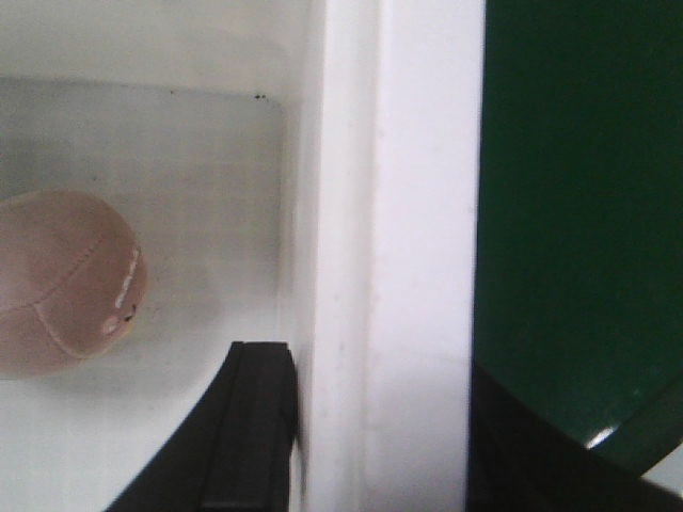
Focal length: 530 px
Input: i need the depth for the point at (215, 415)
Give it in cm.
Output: That's 8.8 cm.
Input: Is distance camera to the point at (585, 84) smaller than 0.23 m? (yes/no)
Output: No
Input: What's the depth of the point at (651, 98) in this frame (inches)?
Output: It's about 13.5 in away.
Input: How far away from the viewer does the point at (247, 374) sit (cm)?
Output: About 10.1 cm from the camera.
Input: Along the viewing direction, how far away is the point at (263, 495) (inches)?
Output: Close to 2.8 in.
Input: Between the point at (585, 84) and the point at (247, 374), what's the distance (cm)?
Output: ~32.5 cm
